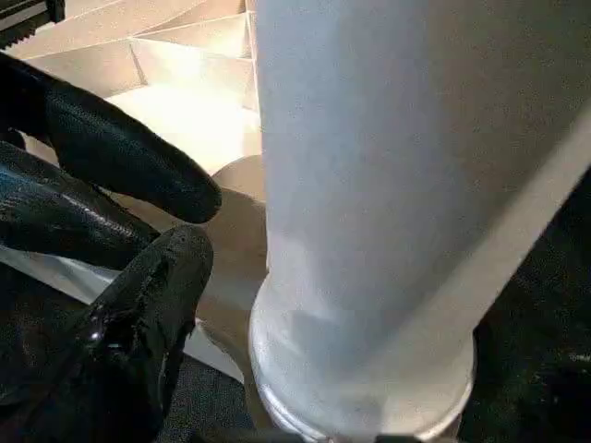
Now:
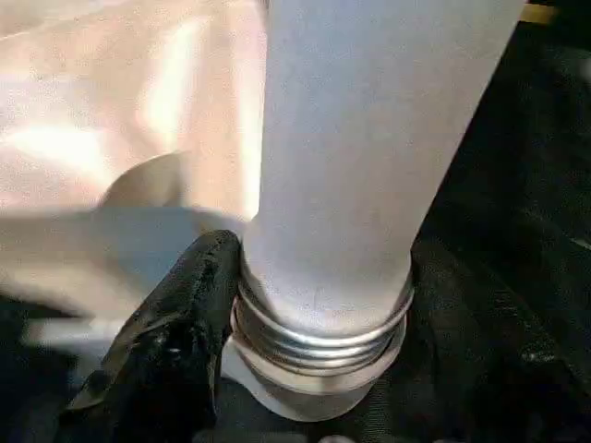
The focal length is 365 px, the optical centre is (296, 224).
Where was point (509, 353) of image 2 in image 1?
on the gripper
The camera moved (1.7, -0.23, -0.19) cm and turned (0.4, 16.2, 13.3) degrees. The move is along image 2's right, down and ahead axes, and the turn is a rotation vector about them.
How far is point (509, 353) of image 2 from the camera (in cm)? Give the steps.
Same point in image 1: it moves with the camera, so can't triangulate
Estimated depth ≈ 6.4 cm
